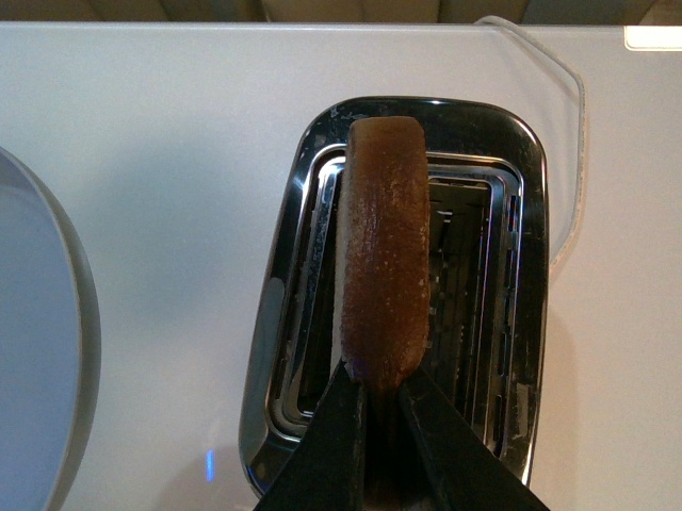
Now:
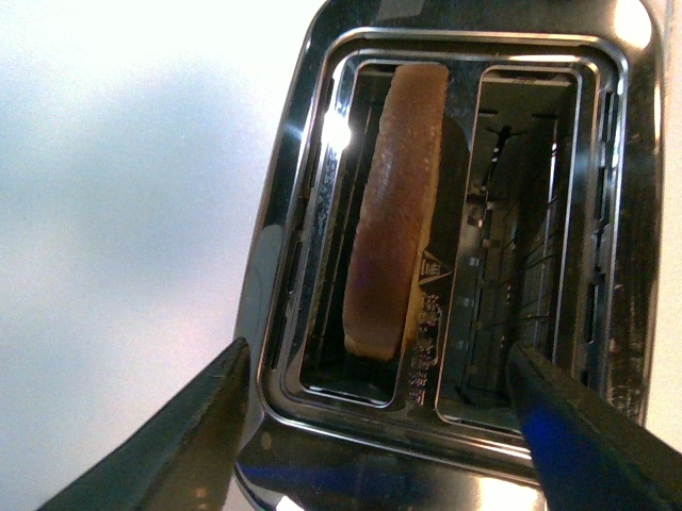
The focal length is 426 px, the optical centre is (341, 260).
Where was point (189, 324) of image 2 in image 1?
[192, 354]
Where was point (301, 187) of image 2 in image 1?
[296, 261]
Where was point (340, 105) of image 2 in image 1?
[324, 201]
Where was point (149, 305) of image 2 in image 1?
[157, 337]
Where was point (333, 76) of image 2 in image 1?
[320, 177]
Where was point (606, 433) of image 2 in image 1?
on the gripper
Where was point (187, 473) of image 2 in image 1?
on the gripper
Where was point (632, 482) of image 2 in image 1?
on the gripper
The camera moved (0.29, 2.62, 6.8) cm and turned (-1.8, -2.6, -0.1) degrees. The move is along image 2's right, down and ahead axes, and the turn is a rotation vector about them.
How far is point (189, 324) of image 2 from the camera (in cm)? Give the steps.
In image 1: (192, 354)
Lens distortion: small
With the camera's turn undone = (192, 354) rotated by (1.8, 2.6, 0.1) degrees = (214, 339)
Shift in x = 214 - 189 = 25 px
Pixels from centre = 214 - 341 = -127 px
Depth = (focal length * move right - pixels from centre * move ahead) / shift = (426 * 0.29 - (-127) * 6.8) / 25 = (123.54 - (-863.6)) / 25 = 987.14 / 25 = 39.5 cm
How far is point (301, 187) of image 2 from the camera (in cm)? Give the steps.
In image 1: (296, 261)
Lens distortion: small
With the camera's turn undone = (296, 261) rotated by (1.8, 2.6, 0.1) degrees = (315, 248)
Shift in y = 248 - 187 = 61 px
Pixels from centre = 248 - 260 = -12 px
Depth = (focal length * move down - pixels from centre * move ahead) / shift = (426 * 2.62 - (-12) * 6.8) / 61 = (1116.12 - (-81.6)) / 61 = 1197.72 / 61 = 19.6 cm
